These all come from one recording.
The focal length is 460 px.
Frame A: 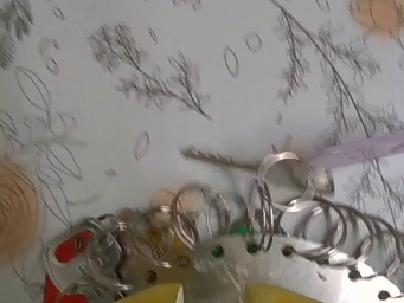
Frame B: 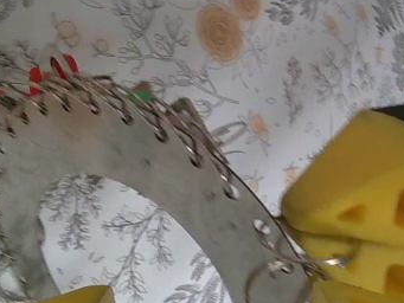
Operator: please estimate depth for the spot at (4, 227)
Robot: 193 millimetres
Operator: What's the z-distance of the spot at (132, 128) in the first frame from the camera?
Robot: 170 millimetres
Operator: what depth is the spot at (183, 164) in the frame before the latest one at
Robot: 167 millimetres
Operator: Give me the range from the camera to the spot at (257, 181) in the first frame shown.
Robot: 164 millimetres
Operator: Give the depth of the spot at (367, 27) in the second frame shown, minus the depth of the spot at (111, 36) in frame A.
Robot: 256 millimetres
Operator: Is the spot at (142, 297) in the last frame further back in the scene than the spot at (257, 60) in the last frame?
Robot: no
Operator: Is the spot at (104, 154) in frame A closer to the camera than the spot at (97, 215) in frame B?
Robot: yes
